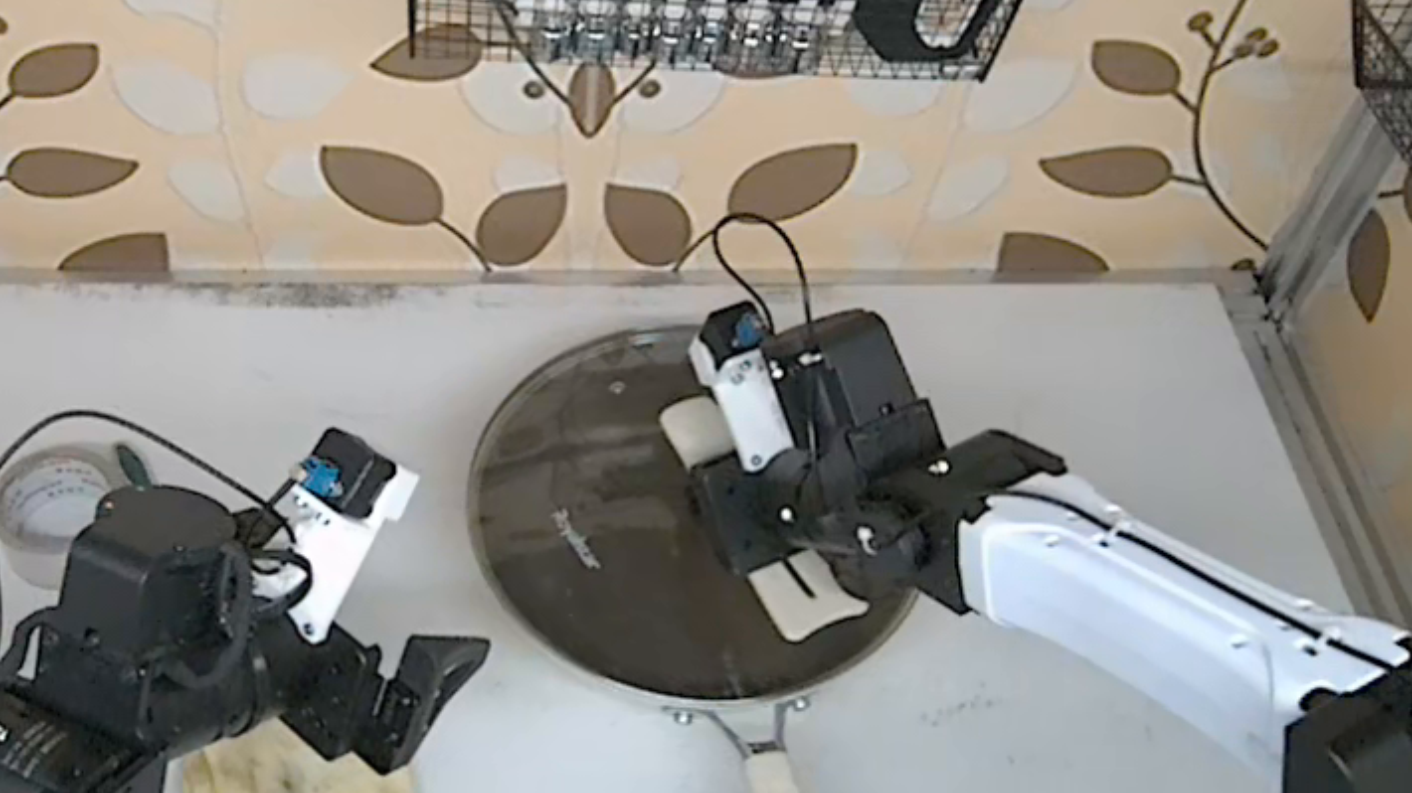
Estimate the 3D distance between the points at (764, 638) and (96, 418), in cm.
42.6
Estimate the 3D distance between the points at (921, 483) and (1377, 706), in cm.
20.9
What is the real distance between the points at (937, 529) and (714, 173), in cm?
59.3
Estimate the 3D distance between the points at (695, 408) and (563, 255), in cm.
35.4
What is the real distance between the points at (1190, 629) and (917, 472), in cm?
15.6
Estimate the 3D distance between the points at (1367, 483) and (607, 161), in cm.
65.2
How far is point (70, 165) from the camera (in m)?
1.178
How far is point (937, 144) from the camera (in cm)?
116.0
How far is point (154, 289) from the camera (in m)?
1.228
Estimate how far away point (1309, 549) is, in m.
1.071
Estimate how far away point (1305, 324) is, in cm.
126.2
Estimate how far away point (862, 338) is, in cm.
71.9
